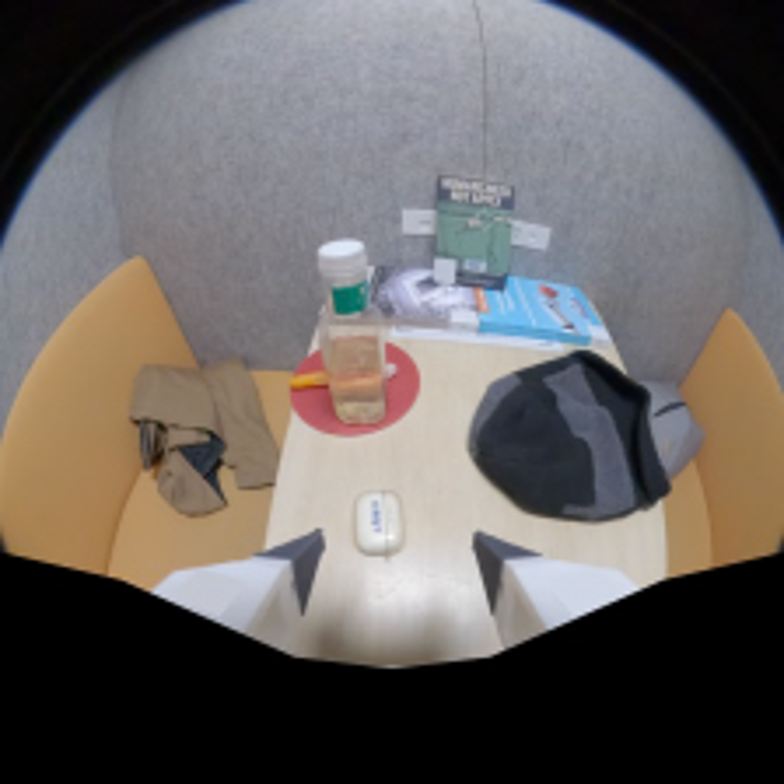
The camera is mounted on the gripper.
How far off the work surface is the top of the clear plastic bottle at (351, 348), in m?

0.14 m

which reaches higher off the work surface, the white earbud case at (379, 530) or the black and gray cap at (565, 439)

The black and gray cap

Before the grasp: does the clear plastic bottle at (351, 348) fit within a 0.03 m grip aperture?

No

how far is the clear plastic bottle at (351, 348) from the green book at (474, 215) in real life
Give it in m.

0.38 m

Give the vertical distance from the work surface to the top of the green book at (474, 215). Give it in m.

0.21 m

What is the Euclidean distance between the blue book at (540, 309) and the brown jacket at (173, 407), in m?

0.81 m

